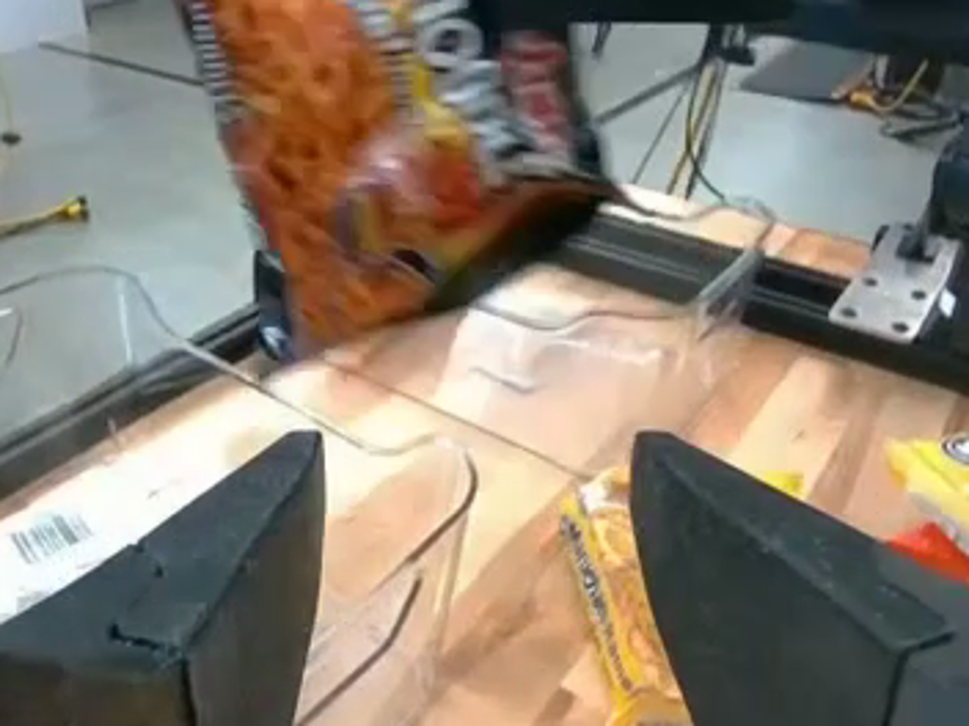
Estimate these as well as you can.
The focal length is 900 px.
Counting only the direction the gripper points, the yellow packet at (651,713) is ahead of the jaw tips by 6 in.
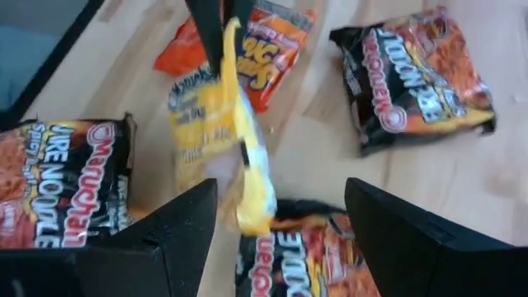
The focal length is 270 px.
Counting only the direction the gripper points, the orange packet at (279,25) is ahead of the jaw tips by 8 in.
